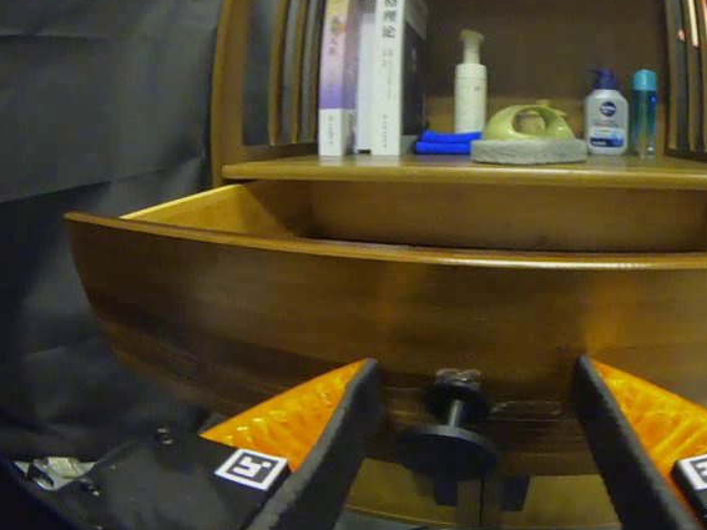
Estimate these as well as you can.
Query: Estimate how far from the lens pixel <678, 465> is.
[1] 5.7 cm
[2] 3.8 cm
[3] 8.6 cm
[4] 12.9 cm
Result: 1
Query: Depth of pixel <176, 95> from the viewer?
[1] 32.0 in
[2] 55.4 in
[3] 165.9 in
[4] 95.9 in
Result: 1
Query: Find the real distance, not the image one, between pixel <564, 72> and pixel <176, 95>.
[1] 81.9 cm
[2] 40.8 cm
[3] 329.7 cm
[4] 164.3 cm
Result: 1
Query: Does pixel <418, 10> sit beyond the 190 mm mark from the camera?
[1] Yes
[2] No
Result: 1
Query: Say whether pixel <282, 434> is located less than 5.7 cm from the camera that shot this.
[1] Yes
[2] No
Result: 2
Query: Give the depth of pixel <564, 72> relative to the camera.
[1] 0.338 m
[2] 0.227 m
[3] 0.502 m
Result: 3
